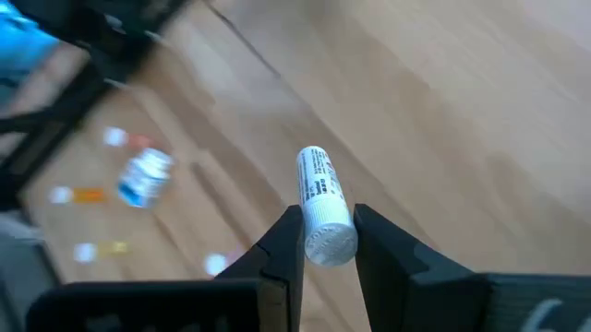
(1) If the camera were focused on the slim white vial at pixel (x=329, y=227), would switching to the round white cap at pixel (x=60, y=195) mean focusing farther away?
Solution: yes
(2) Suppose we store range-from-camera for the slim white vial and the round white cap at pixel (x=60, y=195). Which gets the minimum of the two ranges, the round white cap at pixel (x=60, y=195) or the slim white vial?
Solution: the slim white vial
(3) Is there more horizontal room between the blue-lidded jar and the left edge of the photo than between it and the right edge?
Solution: no
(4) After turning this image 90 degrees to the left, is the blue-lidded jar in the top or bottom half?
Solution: bottom
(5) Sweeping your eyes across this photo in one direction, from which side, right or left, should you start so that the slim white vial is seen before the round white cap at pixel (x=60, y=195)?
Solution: right
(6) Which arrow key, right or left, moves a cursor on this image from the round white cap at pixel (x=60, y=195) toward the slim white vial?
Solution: right
